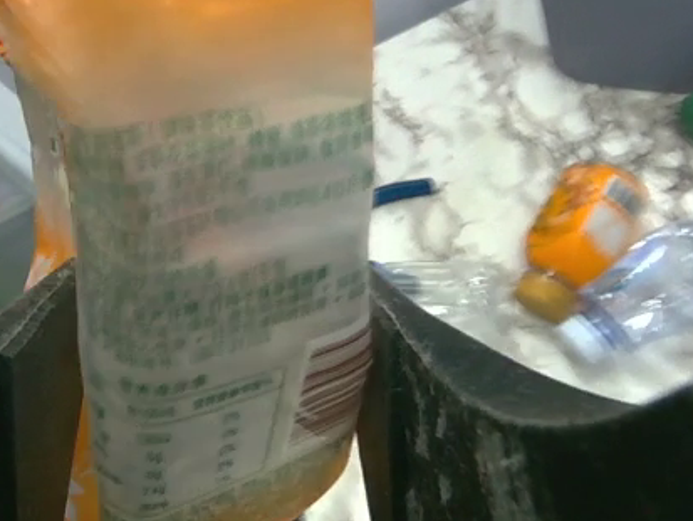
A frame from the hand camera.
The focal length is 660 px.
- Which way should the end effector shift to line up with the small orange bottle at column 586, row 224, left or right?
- Right, as far as I can tell.
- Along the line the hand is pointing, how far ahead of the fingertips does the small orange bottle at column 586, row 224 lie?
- About 194 mm along the axis.
